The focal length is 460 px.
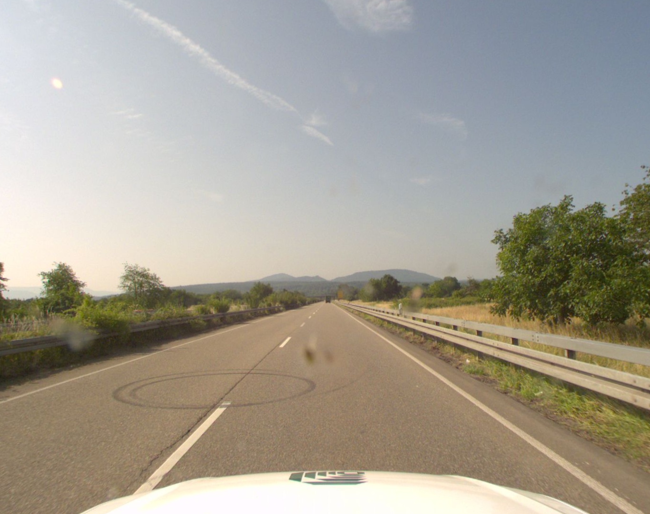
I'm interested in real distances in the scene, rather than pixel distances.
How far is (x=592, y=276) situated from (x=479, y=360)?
1483cm

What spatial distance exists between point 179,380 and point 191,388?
3.08ft

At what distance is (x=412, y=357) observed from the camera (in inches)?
458

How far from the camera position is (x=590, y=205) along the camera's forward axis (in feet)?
72.6

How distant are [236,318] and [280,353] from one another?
74.7ft

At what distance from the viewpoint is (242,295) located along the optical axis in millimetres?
45237

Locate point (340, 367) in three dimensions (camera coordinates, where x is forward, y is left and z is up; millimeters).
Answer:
(10209, -364, -2463)

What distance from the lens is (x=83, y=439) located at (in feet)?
16.7

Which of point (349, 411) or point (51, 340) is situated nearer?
point (349, 411)

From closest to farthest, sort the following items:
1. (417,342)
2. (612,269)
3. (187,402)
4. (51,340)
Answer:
(187,402) < (51,340) < (417,342) < (612,269)

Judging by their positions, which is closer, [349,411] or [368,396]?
[349,411]

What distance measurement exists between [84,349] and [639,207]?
27.5 meters

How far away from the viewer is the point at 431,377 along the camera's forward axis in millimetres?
8693

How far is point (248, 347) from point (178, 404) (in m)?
8.30

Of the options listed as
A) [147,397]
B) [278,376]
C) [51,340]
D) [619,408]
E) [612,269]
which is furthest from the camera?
[612,269]

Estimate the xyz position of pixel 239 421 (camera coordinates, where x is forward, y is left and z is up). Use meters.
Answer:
(5.69, 1.09, -2.06)

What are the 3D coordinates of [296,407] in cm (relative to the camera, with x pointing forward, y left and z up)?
(644, 41, -213)

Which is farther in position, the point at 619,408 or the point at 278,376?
the point at 278,376

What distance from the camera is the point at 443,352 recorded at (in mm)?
12950

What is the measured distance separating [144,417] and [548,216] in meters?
21.3

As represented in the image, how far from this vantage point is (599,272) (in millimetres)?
19899

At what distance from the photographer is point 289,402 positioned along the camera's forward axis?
680 centimetres

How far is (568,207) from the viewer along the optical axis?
24.2 metres
